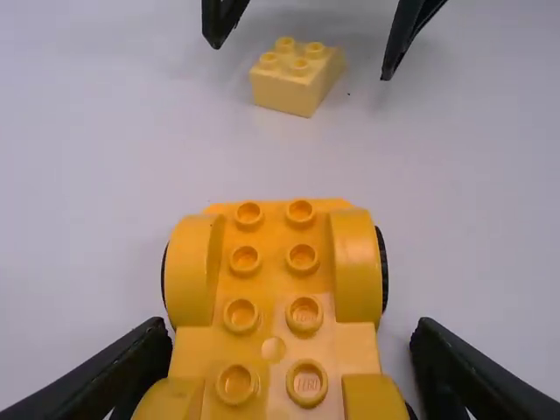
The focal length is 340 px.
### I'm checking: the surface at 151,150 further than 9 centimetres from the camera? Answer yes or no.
yes

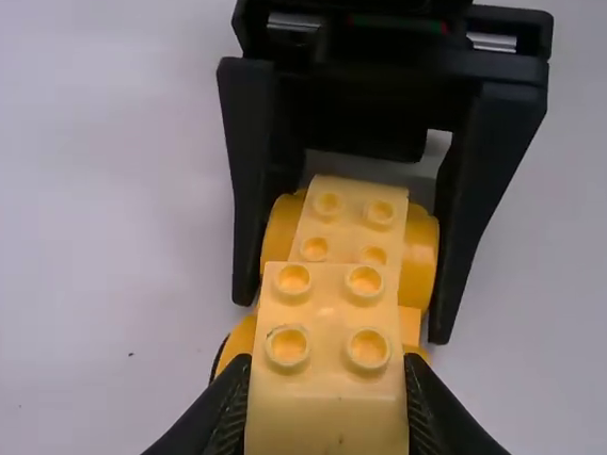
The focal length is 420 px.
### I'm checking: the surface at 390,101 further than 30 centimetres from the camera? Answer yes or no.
no

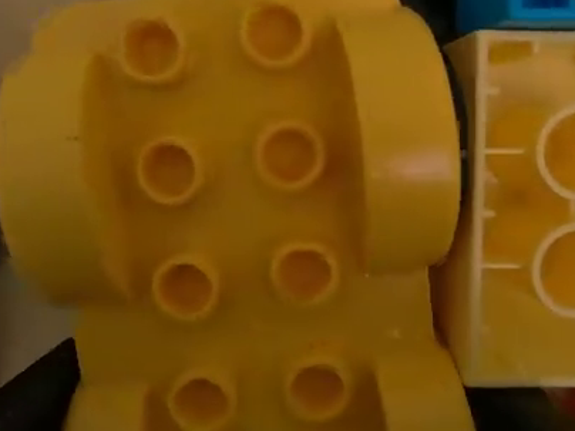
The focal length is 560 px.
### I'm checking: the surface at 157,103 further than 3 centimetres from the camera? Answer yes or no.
yes

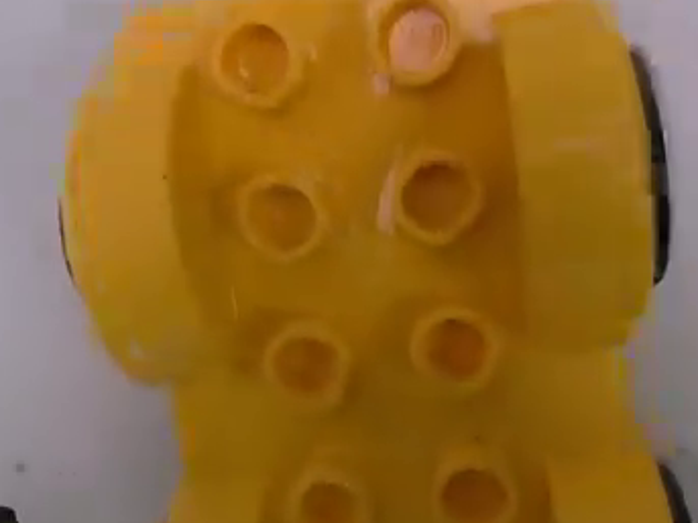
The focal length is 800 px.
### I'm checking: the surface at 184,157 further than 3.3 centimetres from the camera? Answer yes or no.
yes

